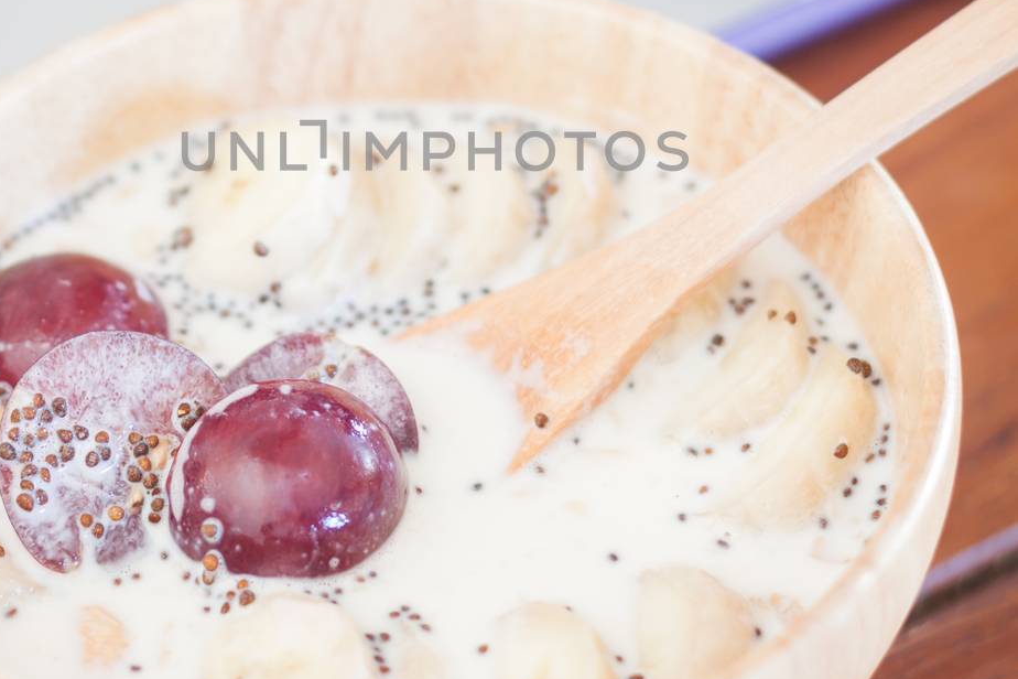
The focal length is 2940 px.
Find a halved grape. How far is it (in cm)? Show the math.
Location: (97, 442)
Edge pixels: (30, 551), (160, 336)
Size in the image = sqrt((160 - 30)^2 + (551 - 336)^2) = 251 px
True size: about 2.6 cm
Depth = focal length * true size / size in the image = 2940 * 2.6 / 251 = 30.5 cm
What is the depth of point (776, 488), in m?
0.31
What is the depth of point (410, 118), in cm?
35.9
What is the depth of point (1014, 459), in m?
0.36
